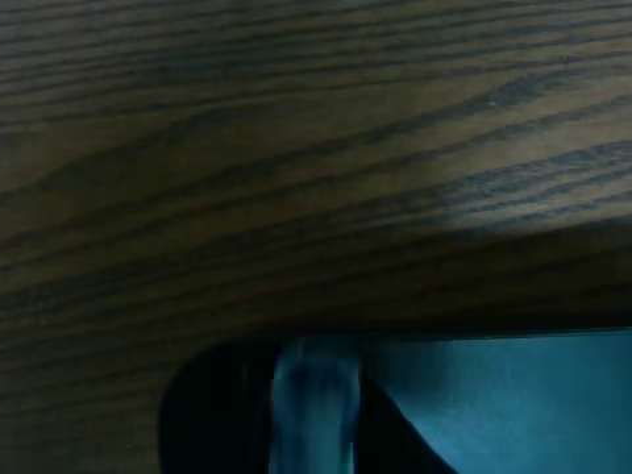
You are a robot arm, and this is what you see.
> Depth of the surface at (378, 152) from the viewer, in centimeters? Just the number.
13.7
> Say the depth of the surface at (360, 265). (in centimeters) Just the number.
13.8
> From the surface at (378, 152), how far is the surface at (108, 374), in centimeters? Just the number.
11.9
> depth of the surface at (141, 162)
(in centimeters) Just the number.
14.2
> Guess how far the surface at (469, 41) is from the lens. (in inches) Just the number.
5.4
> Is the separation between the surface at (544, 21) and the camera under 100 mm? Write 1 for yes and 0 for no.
0
